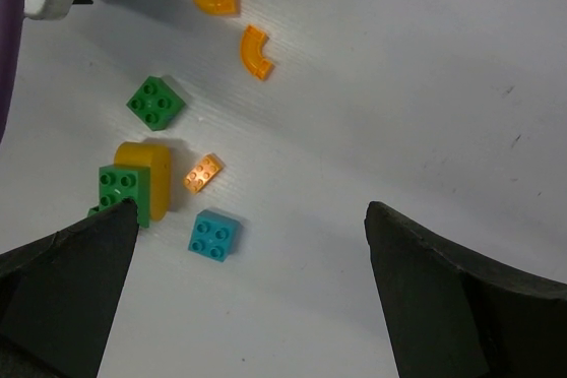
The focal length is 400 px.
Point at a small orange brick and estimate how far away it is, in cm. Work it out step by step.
Position in the image: (209, 167)
Edge pixels: (187, 188), (217, 158)
Span in the image = √((217 - 187)² + (188 - 158)²) = 42 px
Physical span ≈ 3.6 cm
Distance = focal length × physical span / span in the image = 400 × 3.6 / 42 = 34.3 cm
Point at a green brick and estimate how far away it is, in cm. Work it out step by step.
Position in the image: (155, 104)
Edge pixels: (139, 88), (172, 119)
Span in the image = √((172 - 139)² + (119 - 88)²) = 45 px
Physical span ≈ 3.4 cm
Distance = focal length × physical span / span in the image = 400 × 3.4 / 45 = 30.2 cm
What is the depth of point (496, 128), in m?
0.290
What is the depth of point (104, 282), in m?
0.120
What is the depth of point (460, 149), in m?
0.296
